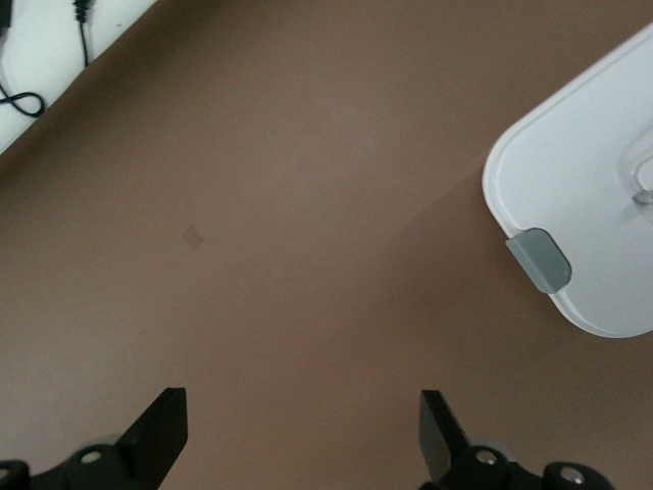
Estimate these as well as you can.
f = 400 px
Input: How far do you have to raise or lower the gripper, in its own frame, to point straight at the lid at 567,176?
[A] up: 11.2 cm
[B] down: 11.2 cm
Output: A
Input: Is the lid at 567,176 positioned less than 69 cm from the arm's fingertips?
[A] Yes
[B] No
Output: A
